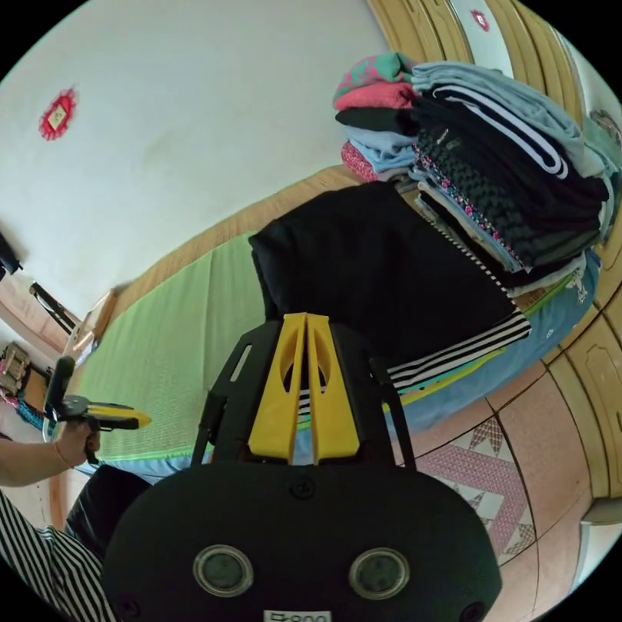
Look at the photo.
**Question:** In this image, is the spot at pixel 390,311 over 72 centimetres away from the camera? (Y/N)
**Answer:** N

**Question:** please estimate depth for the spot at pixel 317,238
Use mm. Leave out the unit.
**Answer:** 436

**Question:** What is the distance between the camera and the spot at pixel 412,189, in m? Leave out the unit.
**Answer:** 0.761

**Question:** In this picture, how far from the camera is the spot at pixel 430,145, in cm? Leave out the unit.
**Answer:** 46.9

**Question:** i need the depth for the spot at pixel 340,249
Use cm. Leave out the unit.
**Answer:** 41.1

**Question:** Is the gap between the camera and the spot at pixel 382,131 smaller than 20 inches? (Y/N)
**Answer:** N

